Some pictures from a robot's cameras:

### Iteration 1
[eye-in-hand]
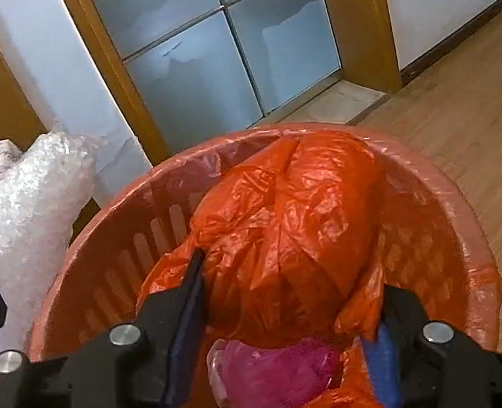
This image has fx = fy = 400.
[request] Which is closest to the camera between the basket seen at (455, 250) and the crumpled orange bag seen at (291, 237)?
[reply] the crumpled orange bag
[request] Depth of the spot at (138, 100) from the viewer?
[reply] approx. 40.0 inches

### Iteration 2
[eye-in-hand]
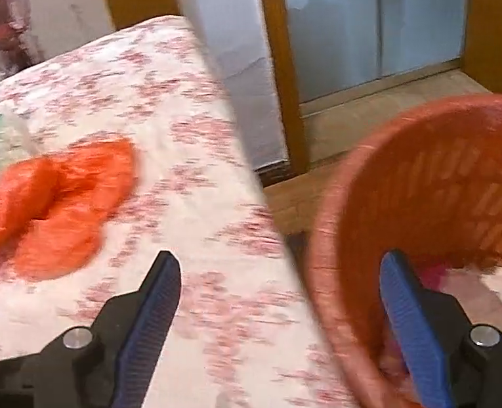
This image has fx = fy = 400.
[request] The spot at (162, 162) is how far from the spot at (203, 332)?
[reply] approx. 5.3 inches
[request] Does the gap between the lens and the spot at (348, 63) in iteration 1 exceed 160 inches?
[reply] no
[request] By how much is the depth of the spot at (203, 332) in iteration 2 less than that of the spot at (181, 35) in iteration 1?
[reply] 44.2 inches
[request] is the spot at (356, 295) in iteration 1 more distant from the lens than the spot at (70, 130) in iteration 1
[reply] no
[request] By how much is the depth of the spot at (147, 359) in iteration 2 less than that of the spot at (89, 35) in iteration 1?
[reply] 30.6 inches
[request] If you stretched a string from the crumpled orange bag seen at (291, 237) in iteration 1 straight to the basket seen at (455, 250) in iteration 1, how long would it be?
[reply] approx. 5.1 inches
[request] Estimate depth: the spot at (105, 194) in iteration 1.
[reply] approx. 43.5 inches
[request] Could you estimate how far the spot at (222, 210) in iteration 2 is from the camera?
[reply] approx. 9.3 inches
